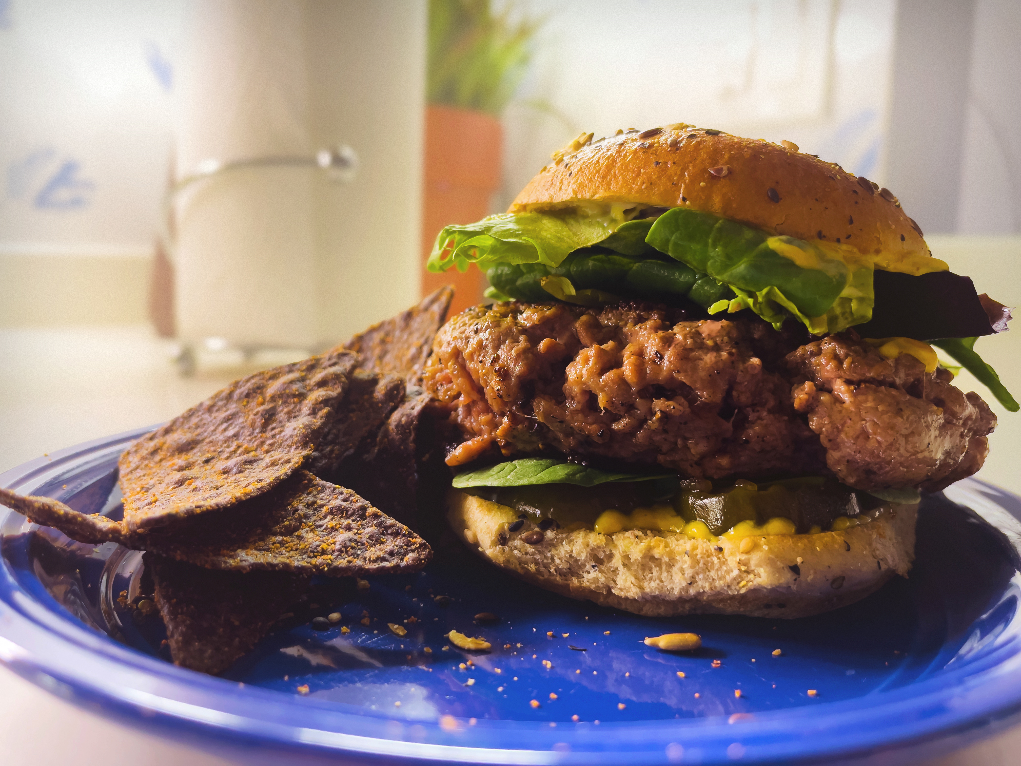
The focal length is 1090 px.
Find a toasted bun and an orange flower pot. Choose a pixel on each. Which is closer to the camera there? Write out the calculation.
Toasted bun: pixel (696, 564), depth: about 23.0 cm
Orange flower pot: pixel (458, 187), depth: about 74.1 cm
Depths: 23.0 < 74.1
Answer: toasted bun
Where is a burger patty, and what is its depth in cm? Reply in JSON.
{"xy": [698, 396], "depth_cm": 23.3}
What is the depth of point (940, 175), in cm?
64.0
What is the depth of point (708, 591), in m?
0.23
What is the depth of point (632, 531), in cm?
23.8
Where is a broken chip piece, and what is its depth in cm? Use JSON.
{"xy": [299, 535], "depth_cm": 22.7}
